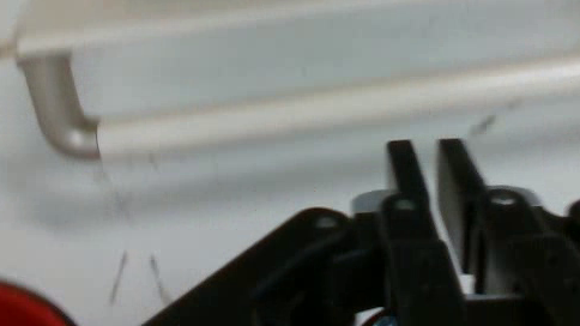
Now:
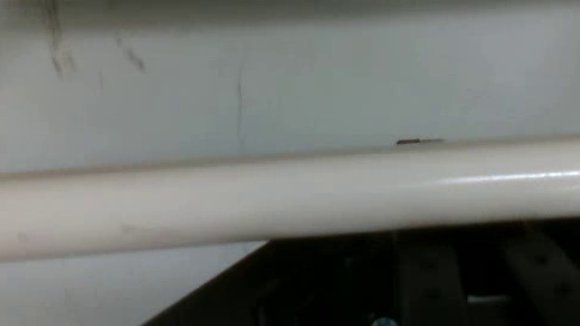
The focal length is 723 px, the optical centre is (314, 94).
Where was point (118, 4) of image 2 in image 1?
out of view
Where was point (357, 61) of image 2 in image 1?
out of view
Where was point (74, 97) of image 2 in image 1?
out of view
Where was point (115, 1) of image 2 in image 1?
out of view
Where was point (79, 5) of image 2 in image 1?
out of view
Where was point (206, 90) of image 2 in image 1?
out of view
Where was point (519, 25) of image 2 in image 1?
out of view
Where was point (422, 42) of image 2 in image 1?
out of view
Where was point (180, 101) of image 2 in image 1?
out of view
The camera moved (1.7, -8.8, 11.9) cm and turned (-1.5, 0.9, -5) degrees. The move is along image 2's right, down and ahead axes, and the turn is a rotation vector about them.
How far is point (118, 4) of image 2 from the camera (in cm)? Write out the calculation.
Same point in image 1: out of view, so can't triangulate
Estimated depth ≈ 39.6 cm
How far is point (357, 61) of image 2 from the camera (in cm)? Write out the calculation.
Same point in image 1: out of view, so can't triangulate
Estimated depth ≈ 38.6 cm
